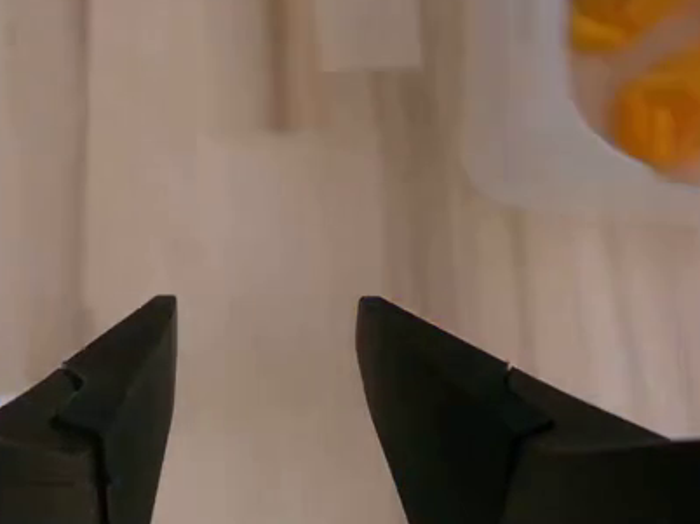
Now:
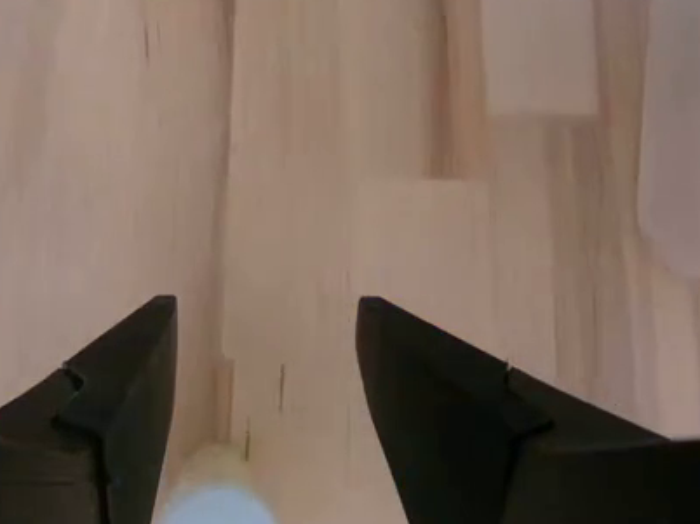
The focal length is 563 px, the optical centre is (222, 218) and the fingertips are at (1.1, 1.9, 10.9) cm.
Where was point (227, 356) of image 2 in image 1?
[86, 306]
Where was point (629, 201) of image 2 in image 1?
[452, 140]
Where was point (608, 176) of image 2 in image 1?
[433, 118]
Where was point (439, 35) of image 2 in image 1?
[276, 5]
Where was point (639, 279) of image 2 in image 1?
[462, 209]
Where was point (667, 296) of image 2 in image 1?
[489, 225]
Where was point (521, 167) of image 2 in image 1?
[353, 115]
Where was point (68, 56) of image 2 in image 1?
out of view
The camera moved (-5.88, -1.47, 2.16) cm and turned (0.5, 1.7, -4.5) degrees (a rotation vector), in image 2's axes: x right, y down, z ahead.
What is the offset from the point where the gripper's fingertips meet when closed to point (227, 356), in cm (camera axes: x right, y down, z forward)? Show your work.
Match in image 1: (86, 306)
Lens distortion: small
Without the rotation = (86, 306) rotated by (-0.5, -1.7, 4.5) degrees = (61, 300)
Parallax in x = 61 - 227 = -166 px
Pixels from centre = 61 - 222 = -161 px
Depth = (focal length * move right - pixels from centre * move ahead) / parallax = (563 * (-5.88) - (-161) * 2.16) / (-166) = (-3310.44 - (-347.76)) / (-166) = -2962.68 / (-166) = 17.8 cm
Right of the camera = (x - centre x) * depth / focal length = (227 - 222) * 17.8 / 563 = 0.2 cm
Down from the camera = (y - centre y) * depth / focal length = (356 - 218) * 17.8 / 563 = 4.4 cm
Offset = (right, down, depth) - fingertips = (0.2, 4.4, 17.8) - (1.1, 1.9, 10.9) = (-0.9, 2.5, 6.9) cm
If I closed now, would that point be between the fingertips? no
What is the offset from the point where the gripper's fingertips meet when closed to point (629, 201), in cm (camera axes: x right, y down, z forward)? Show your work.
Match in image 1: (452, 140)
Lens distortion: small
Without the rotation = (452, 140) rotated by (-0.5, -1.7, 4.5) degrees = (438, 163)
Parallax in x = 438 - 629 = -191 px
Pixels from centre = 438 - 222 = 216 px
Depth = (focal length * move right - pixels from centre * move ahead) / parallax = (563 * (-5.88) - 216 * 2.16) / (-191) = (-3310.44 - 466.56) / (-191) = -3777 / (-191) = 19.8 cm
Right of the camera: about 14.5 cm
Down from the camera: about -0.6 cm
Offset = (right, down, depth) - fingertips = (14.5, -0.6, 19.8) - (1.1, 1.9, 10.9) = (13.4, -2.5, 8.9) cm
If I closed now, would that point be between the fingertips? no
